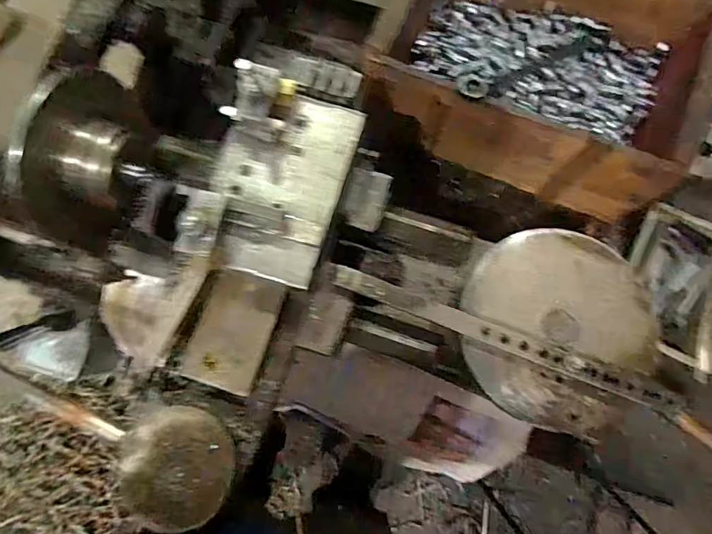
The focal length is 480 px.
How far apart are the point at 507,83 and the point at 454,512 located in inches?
41.12

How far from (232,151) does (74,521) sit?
1.195 metres

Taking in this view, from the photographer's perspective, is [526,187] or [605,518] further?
[605,518]

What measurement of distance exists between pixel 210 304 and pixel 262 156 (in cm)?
14.6

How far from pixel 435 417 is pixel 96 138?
1.499 feet

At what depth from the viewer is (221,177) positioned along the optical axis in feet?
1.468

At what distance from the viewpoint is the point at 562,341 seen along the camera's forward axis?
458 millimetres

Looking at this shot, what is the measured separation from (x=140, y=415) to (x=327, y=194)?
0.258 m

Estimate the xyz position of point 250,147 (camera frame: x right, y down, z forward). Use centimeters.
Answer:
(-9.9, -11.2, 43.9)

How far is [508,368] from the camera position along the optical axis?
1.471 feet

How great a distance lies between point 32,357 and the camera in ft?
2.169

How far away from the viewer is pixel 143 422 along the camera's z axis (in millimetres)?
425

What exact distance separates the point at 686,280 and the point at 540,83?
11.81 inches

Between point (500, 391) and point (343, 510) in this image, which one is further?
point (343, 510)

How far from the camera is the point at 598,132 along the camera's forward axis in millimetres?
574

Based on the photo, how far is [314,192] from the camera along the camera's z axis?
0.436 m

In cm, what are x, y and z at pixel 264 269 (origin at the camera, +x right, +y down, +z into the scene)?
(-8.1, 0.1, 41.7)

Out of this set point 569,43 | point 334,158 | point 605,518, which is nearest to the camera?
point 334,158

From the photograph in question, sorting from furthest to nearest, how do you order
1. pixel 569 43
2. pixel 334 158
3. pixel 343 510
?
pixel 343 510 → pixel 569 43 → pixel 334 158

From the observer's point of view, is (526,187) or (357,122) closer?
(357,122)

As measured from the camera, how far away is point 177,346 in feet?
1.462

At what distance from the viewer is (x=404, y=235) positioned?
512 mm

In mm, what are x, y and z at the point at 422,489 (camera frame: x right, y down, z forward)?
(169, 560, 1224)
